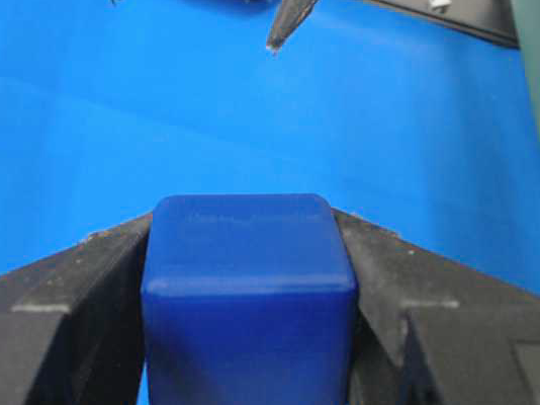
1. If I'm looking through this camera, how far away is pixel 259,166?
57.1 centimeters
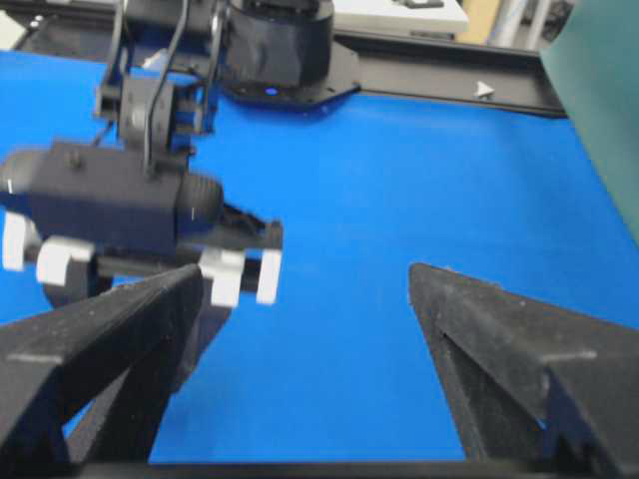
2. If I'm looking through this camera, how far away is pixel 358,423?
45.0 centimeters
